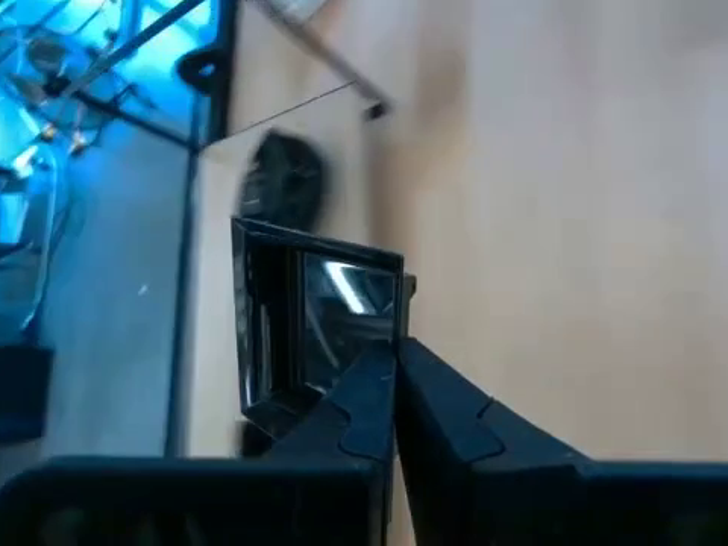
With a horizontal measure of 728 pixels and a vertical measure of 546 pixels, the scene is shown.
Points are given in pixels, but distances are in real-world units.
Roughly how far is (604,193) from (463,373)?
0.151 m

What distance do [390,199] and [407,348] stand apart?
0.330 m

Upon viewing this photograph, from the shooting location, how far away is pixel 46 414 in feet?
6.998

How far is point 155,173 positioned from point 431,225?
6.369 ft

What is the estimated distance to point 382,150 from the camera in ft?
1.420

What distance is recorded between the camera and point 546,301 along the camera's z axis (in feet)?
1.064

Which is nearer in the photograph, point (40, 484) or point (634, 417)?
point (40, 484)

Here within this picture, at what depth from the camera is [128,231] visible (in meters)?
2.068

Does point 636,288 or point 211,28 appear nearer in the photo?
point 636,288

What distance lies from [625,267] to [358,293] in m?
0.242

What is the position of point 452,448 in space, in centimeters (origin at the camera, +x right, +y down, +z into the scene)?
(1.1, 2.2, 6.2)

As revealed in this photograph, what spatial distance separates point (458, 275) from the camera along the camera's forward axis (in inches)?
14.41

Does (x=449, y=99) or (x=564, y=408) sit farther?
(x=449, y=99)

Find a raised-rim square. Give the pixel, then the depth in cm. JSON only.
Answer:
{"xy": [316, 325], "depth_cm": 12.7}

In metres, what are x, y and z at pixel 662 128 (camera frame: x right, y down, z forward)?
(0.185, -0.090, 0.309)

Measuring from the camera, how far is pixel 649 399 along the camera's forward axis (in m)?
0.276

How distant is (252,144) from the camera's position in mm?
476

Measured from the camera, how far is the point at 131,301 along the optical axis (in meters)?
1.937
